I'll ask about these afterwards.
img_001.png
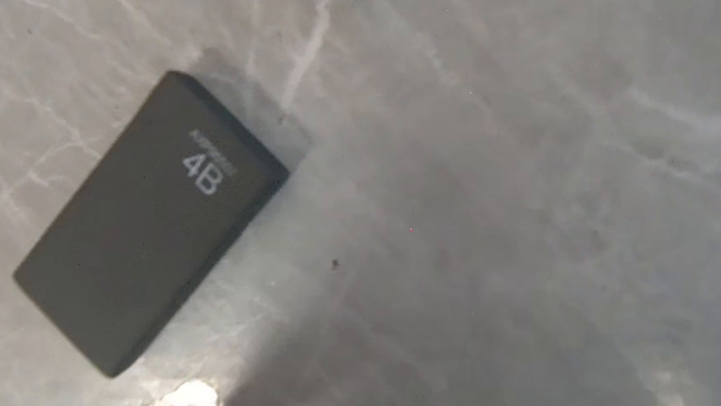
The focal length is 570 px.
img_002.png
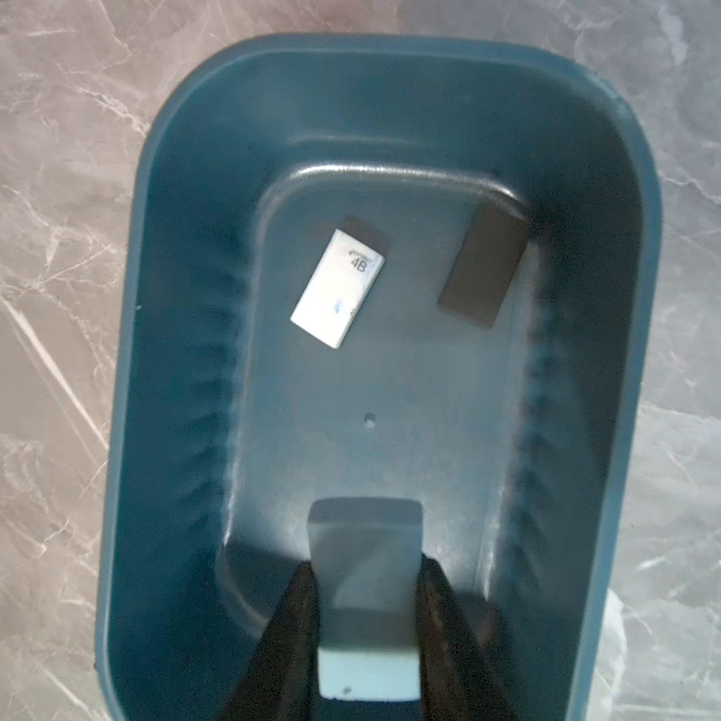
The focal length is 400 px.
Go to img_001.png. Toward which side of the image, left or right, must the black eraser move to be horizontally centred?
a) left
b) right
b
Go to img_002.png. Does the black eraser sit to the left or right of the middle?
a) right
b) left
a
